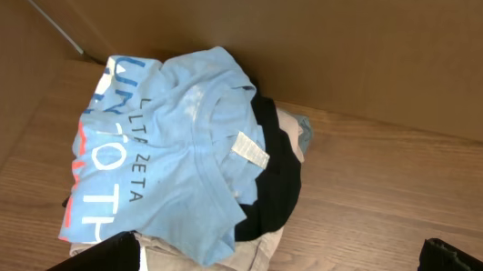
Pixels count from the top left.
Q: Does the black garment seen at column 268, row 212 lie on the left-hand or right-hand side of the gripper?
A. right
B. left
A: B
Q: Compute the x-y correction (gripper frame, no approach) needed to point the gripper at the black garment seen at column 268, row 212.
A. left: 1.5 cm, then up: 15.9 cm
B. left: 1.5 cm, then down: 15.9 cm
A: B
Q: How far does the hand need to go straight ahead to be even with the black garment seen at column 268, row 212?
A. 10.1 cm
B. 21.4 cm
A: B
